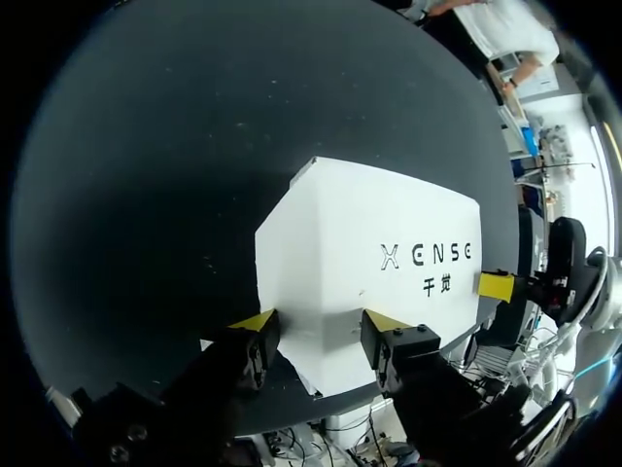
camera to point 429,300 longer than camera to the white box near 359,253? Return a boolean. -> True
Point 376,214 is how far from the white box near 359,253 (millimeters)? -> 25mm
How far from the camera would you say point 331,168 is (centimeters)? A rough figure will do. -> 10cm
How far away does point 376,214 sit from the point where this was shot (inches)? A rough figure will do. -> 5in
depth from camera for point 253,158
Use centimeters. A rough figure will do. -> 13cm
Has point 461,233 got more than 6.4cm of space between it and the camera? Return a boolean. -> True
